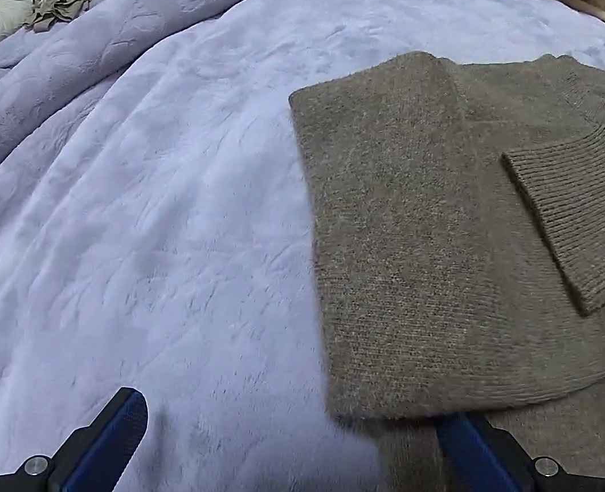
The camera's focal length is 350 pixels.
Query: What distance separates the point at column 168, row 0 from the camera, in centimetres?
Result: In camera coordinates, the point at column 168, row 0 has a depth of 28.6 cm.
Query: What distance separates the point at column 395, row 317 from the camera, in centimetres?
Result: In camera coordinates, the point at column 395, row 317 has a depth of 11.1 cm.
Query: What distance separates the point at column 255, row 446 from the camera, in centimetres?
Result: In camera coordinates, the point at column 255, row 446 has a depth of 10.5 cm.
